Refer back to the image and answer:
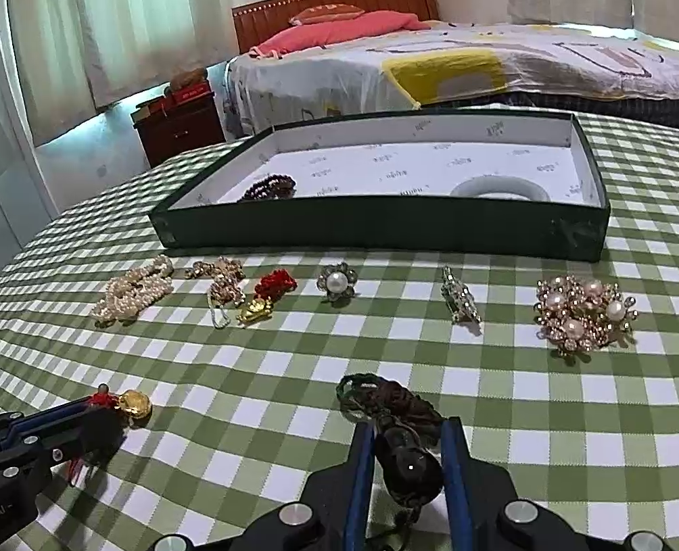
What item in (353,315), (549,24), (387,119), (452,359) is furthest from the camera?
(549,24)

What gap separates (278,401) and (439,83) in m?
0.60

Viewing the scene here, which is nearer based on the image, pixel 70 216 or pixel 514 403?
pixel 514 403

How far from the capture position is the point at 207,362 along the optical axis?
0.20m

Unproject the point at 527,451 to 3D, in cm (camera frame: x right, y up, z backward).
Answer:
(6.5, -6.1, -12.5)

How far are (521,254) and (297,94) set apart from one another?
2.969ft

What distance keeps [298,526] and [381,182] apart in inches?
11.72

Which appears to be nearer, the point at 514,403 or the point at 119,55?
the point at 514,403

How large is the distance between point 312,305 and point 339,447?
0.09 meters

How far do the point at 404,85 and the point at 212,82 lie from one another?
2081 mm

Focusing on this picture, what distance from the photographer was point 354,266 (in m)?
0.24

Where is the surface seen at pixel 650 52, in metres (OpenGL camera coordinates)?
(0.932, 0.774, -0.905)

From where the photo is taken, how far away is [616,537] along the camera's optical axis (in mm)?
87

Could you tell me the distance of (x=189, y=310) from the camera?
249 millimetres

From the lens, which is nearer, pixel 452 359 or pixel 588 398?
pixel 588 398

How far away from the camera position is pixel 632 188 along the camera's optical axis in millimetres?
265

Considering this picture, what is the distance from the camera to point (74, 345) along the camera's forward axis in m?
0.26

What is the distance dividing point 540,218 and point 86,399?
0.825 feet

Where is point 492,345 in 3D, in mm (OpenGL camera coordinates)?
(66, -30, -170)

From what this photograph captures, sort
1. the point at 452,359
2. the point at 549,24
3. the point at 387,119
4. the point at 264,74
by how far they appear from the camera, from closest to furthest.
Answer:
the point at 452,359 < the point at 387,119 < the point at 264,74 < the point at 549,24

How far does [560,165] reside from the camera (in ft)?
1.02

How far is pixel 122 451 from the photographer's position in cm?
16.6

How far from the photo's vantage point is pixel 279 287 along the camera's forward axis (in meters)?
0.23
